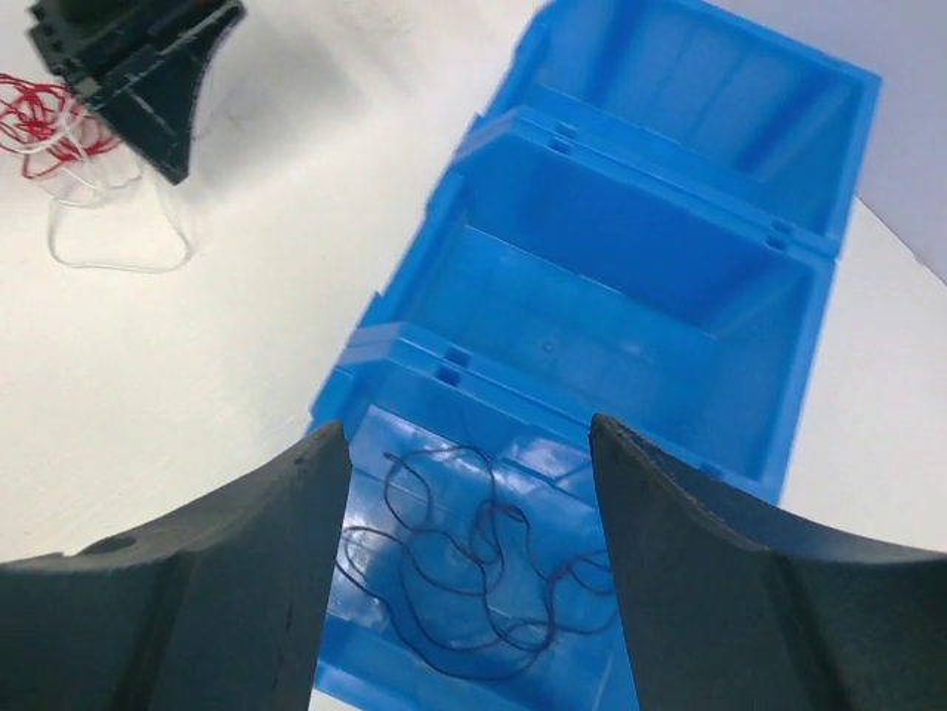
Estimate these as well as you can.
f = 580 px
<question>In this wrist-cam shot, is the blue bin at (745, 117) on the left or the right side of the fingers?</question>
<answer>Pretty sure it's right.</answer>
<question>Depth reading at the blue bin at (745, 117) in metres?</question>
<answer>It's about 0.428 meters away.</answer>
